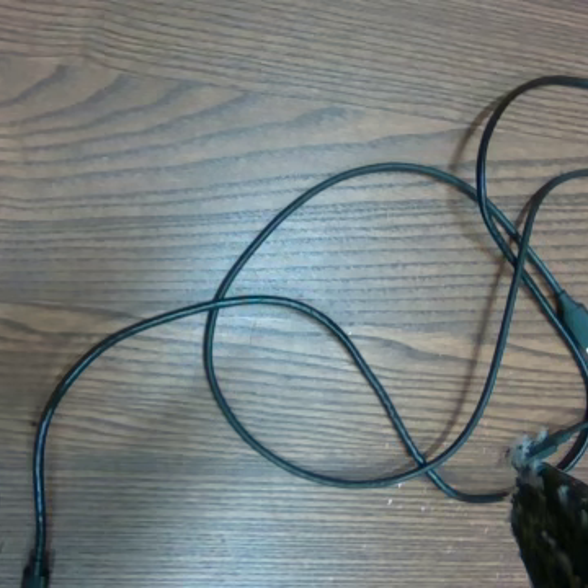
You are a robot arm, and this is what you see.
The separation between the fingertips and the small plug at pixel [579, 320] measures 27.9cm.
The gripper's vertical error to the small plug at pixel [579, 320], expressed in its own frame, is 7.5cm down.
